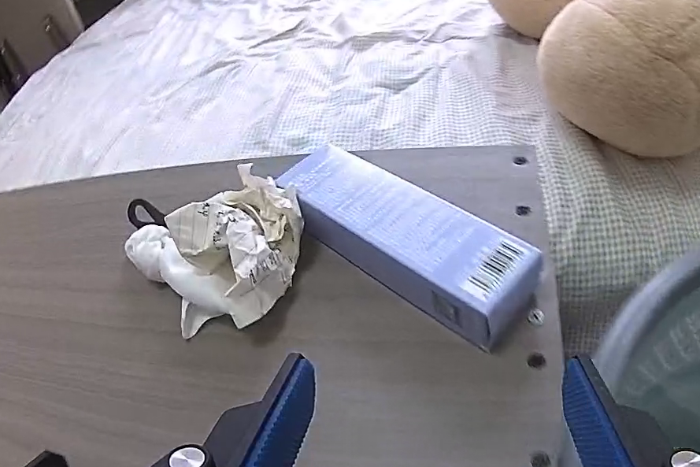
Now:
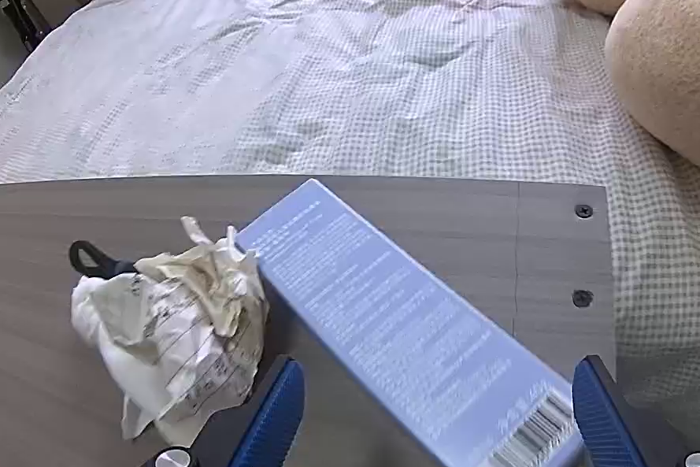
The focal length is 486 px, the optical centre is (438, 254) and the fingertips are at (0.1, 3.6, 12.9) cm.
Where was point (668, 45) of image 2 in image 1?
[581, 49]
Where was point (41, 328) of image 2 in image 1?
[86, 281]
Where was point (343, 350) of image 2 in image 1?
[364, 232]
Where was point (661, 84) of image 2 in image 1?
[578, 80]
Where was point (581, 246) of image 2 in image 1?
[521, 182]
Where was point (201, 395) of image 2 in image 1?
[260, 275]
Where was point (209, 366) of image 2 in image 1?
[265, 256]
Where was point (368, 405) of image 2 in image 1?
[378, 283]
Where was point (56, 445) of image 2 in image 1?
[110, 360]
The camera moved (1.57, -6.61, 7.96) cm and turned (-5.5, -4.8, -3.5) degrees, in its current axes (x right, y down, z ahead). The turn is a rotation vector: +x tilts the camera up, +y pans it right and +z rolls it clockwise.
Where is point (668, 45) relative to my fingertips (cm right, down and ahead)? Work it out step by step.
Same point in image 1: (581, 49)
Lens distortion: too large to triangulate
Depth ≈ 26.2 cm
Right of the camera ≈ 14.6 cm
Down from the camera ≈ -13.3 cm
Offset = (right, down, depth) - fingertips = (14.6, -13.3, 26.2) - (0.1, 3.6, 12.9) = (14.5, -16.9, 13.3) cm
Is that point where the fingertips would close? no
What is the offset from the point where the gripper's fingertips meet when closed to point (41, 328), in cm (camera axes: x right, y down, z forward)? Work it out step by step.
Same point in image 1: (86, 281)
Lens distortion: too large to triangulate
Depth ≈ 21.0 cm
Right of the camera ≈ -23.2 cm
Down from the camera ≈ 4.3 cm
Offset = (right, down, depth) - fingertips = (-23.2, 4.3, 21.0) - (0.1, 3.6, 12.9) = (-23.3, 0.7, 8.1) cm
Is that point where the fingertips would close? no
